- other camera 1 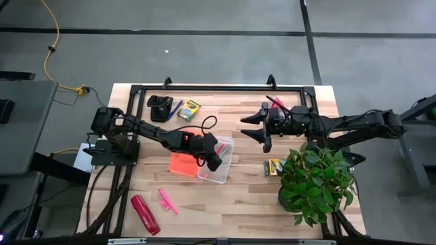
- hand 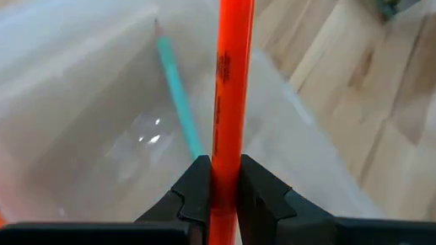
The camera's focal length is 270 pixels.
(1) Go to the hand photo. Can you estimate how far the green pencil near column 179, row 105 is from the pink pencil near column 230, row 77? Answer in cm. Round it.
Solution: 9 cm
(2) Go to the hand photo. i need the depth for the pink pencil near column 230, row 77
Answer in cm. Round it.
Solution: 8 cm
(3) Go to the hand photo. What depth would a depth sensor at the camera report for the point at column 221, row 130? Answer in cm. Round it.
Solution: 8 cm
